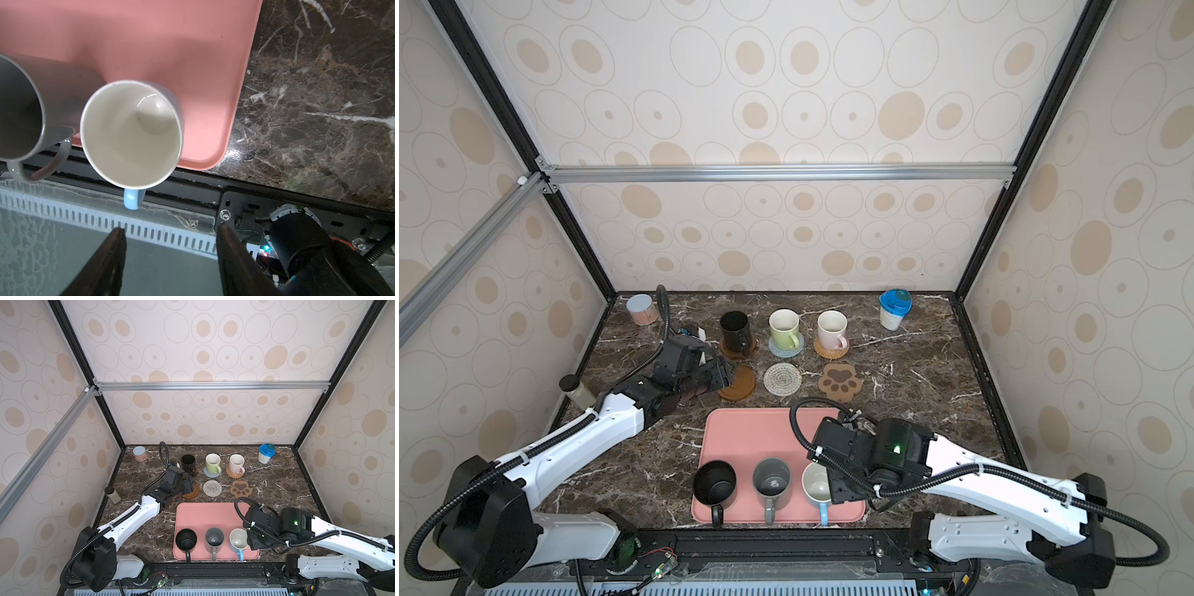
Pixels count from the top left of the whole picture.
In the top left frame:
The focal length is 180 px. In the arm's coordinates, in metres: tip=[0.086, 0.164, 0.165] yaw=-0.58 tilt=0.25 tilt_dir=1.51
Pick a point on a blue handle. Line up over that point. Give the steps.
Blue handle: at (134, 201)
Where the gripper would land: (186, 142)
Offset right in the picture ≈ -0.043 m
Offset up in the picture ≈ -0.024 m
Picture right, in the arm's axes = (cos(yaw), sin(yaw)) = (cos(-0.58), sin(-0.58)) = (0.836, -0.548)
Picture up, in the arm's axes = (-sin(yaw), cos(yaw)) = (0.548, 0.836)
Move = offset right * picture right + offset up * picture up = -0.043 * (0.836, -0.548) + (-0.024) * (0.548, 0.836) = (-0.049, 0.004) m
Target = tip + move = (0.086, 0.164) + (-0.049, 0.004) = (0.037, 0.168) m
Length of the move = sqrt((-0.049)^2 + 0.004^2) = 0.049 m
Lined up to begin with (within 0.02 m)? 0.049 >= 0.02, so no
